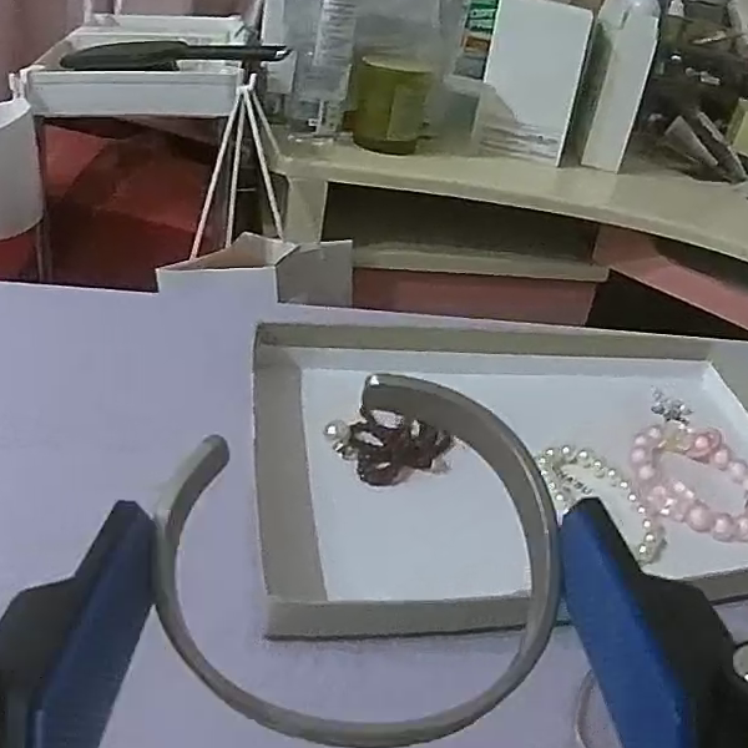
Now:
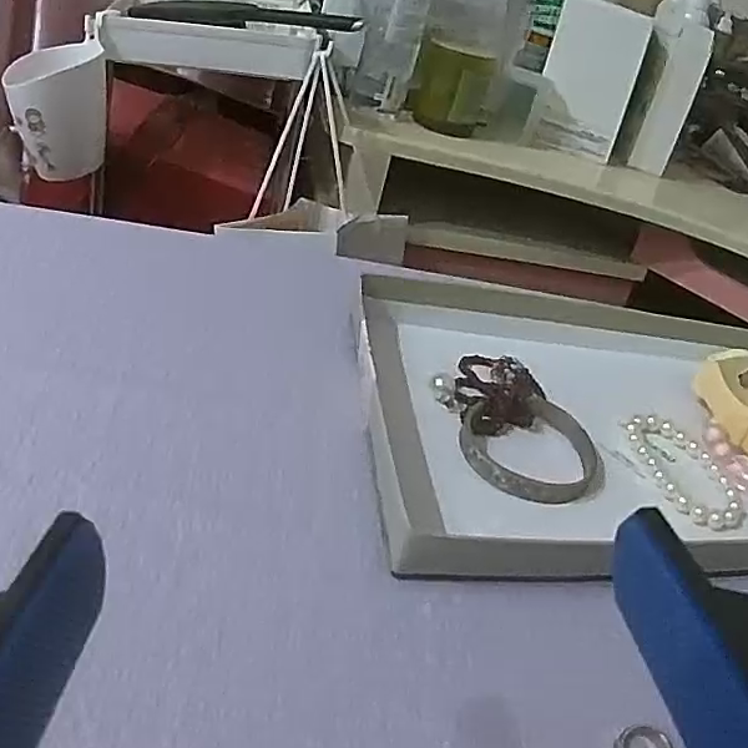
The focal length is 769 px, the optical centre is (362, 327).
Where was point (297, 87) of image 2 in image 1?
[224, 124]
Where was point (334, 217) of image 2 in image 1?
[277, 249]
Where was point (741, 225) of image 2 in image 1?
[704, 215]
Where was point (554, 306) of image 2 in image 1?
[466, 336]
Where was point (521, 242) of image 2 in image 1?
[475, 254]
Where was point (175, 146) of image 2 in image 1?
[116, 192]
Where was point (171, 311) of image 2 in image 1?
[78, 376]
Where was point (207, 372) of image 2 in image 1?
[107, 437]
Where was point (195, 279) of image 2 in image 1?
[110, 339]
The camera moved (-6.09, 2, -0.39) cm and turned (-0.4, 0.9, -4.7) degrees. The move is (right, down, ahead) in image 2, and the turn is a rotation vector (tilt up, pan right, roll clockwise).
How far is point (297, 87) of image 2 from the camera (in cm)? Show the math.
Match in image 1: (224, 124)
Lens distortion: too large to triangulate
Depth by eye ≈ 69.4 cm
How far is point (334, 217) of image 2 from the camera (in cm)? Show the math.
Match in image 1: (277, 249)
Lens distortion: small
With the camera's turn undone = (277, 249) rotated by (0.4, -0.9, 4.7) degrees = (272, 236)
Disparity in x = 272 − 334 = -62 px
Pixels from centre = 272 − 362 = -90 px
Depth = (focal length × move right − pixels from centre × move ahead) ÷ disparity = (769 × (-6.09) − (-90) × (-0.39)) ÷ (-62) = (-4683.21 − 35.1) ÷ (-62) = -4718.31 ÷ (-62) = 76.1 cm
